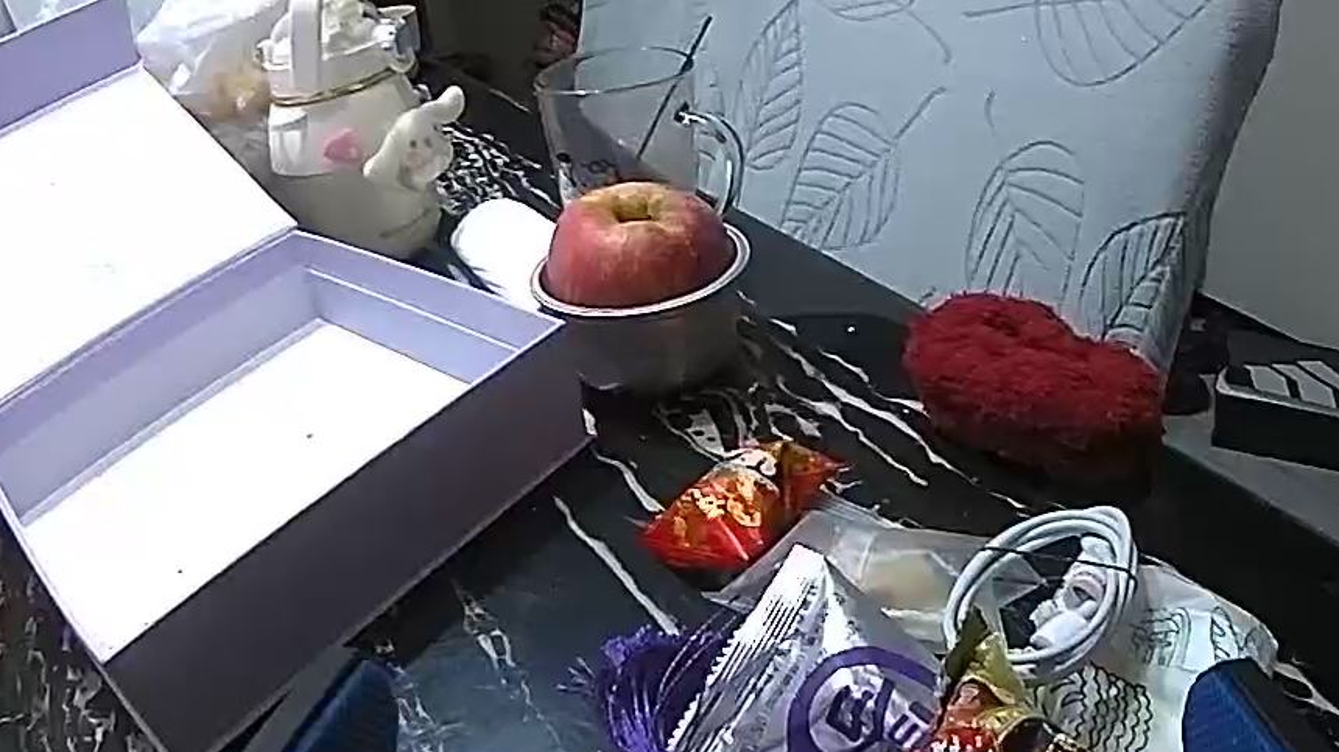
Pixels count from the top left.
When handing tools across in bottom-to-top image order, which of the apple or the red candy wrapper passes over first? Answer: The red candy wrapper
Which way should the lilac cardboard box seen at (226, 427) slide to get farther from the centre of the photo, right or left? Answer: Left
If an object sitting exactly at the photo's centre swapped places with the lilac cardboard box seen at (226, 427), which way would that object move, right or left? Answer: Left
